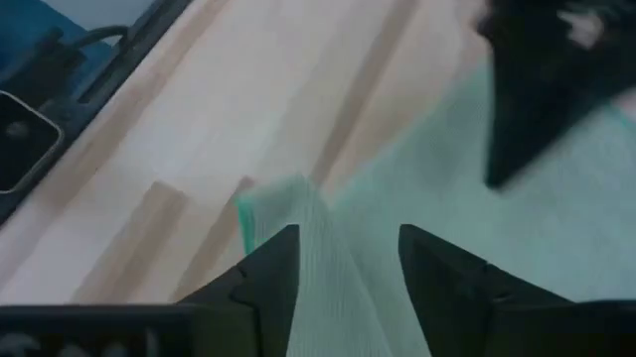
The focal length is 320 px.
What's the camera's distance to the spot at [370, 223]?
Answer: 0.188 m.
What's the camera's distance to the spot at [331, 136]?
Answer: 0.204 m.
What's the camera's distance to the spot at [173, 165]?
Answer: 0.190 m.
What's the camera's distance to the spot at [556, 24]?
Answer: 0.117 m.
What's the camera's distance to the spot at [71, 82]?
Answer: 0.182 m.
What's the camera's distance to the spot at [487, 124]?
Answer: 0.215 m.
